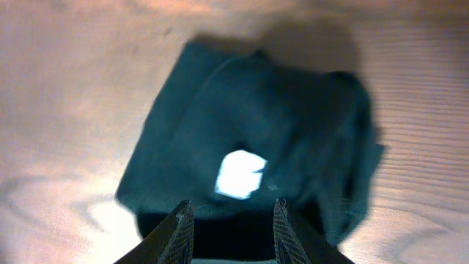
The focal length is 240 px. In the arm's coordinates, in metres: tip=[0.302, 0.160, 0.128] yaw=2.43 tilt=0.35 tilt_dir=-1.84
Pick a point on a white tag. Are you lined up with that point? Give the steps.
White tag: pixel (239, 172)
Spot straight below the gripper: (251, 161)
Error right in the picture ≈ -0.008 m
Error up in the picture ≈ -0.009 m
Picture right, in the arm's axes = (cos(yaw), sin(yaw)) = (cos(2.43), sin(2.43)) = (-0.757, 0.653)
Picture up, in the arm's axes = (-sin(yaw), cos(yaw)) = (-0.653, -0.757)
Move = error right × picture right + error up × picture up = -0.008 × (-0.757, 0.653) + (-0.009) × (-0.653, -0.757) = (0.012, 0.002) m
Goal = tip + move = (0.302, 0.160) + (0.012, 0.002) = (0.314, 0.162) m
Distance to move = √(0.012² + 0.002²) = 0.012 m
Lined up (within 0.02 m)? 0.012 < 0.02, so yes
